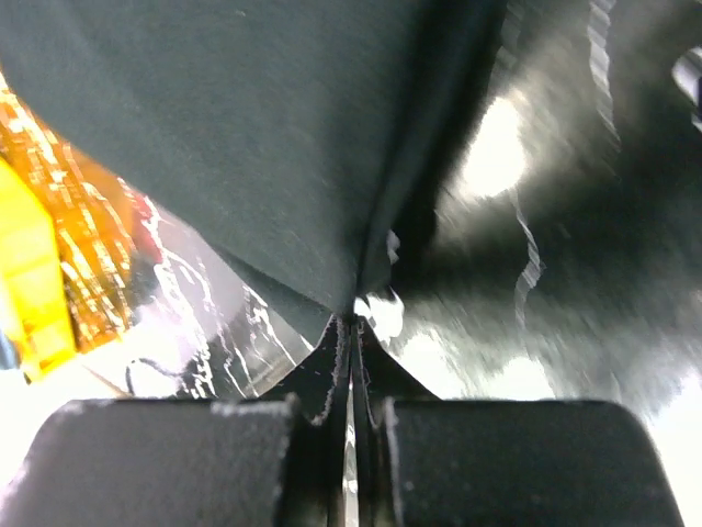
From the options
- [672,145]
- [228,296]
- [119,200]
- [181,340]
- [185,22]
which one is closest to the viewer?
[672,145]

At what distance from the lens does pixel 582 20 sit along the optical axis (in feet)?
0.266

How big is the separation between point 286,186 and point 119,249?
21.4cm

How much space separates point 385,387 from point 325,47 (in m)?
0.087

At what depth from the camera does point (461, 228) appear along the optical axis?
0.392 feet

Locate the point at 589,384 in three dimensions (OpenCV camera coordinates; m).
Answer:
(0.064, 0.032, 0.117)

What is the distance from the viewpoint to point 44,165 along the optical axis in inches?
12.42

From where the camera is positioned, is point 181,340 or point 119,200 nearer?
point 119,200

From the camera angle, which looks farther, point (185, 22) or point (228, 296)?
point (228, 296)

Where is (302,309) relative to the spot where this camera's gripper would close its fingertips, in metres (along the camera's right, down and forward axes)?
(-0.021, -0.002, 0.035)

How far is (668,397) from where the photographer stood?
0.105 meters

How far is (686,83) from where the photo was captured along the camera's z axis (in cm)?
7.6

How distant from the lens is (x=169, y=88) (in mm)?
158

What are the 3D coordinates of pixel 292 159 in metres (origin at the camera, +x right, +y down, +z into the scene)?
(-0.020, -0.034, 0.136)

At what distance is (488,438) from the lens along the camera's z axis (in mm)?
32

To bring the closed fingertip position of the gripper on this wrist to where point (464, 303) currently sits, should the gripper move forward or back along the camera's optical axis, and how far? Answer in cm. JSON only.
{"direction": "back", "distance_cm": 1.8}

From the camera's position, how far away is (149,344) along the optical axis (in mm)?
362

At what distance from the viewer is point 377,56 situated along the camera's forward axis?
0.105 m

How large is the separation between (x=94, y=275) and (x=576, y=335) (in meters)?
0.380

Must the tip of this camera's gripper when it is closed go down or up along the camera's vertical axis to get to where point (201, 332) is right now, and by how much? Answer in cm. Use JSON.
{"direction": "down", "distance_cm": 2.2}

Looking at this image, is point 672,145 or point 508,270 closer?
point 672,145

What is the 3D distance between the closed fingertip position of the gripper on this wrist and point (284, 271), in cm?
3.3

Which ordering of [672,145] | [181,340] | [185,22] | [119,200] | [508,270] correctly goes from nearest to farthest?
[672,145] → [508,270] → [185,22] → [119,200] → [181,340]

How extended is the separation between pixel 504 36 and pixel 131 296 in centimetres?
32.7

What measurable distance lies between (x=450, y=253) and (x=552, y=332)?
35 mm

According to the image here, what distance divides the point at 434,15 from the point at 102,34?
0.147 meters

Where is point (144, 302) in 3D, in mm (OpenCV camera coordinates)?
(-158, 26, 319)
